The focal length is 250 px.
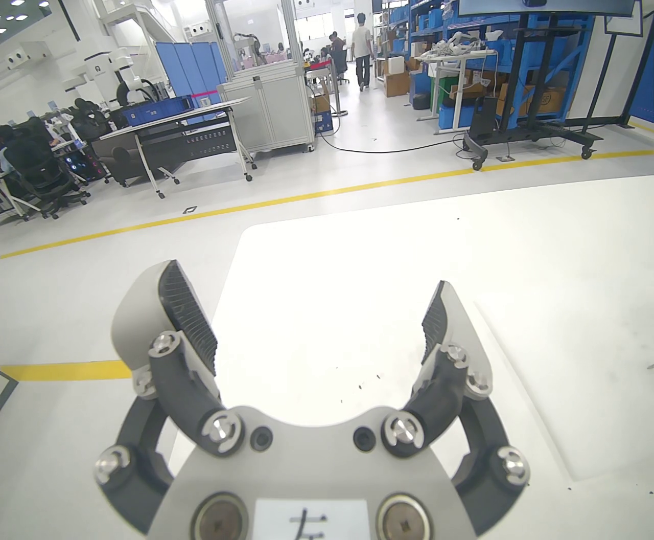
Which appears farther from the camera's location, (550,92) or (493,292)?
(550,92)

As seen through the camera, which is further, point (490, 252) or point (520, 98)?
point (520, 98)

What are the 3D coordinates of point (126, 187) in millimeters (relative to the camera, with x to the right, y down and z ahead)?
(-2328, -1016, 2875)

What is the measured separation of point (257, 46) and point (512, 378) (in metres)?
3.061

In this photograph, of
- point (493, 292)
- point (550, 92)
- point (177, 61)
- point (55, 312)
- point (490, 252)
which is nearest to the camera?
point (493, 292)

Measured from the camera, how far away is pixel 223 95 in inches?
88.75

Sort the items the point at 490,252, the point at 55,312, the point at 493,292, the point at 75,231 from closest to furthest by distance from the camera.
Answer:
the point at 493,292 < the point at 490,252 < the point at 55,312 < the point at 75,231

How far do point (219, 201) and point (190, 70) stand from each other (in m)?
4.281

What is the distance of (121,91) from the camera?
7.719 feet

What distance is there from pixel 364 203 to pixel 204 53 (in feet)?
18.135

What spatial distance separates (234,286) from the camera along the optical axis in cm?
41.1

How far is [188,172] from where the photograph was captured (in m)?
2.802

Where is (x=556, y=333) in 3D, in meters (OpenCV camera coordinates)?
(0.281, 0.074, 0.271)

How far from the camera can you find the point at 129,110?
1.969m

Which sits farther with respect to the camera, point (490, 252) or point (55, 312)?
point (55, 312)

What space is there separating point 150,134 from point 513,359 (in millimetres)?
2956

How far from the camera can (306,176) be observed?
2199mm

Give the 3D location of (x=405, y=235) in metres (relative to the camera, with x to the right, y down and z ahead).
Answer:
(0.154, -0.061, 0.426)

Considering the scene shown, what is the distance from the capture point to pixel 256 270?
0.429 m

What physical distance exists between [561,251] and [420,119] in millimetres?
3087

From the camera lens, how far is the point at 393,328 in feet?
1.028

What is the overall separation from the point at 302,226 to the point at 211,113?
223.7 cm

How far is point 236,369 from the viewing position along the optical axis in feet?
1.017
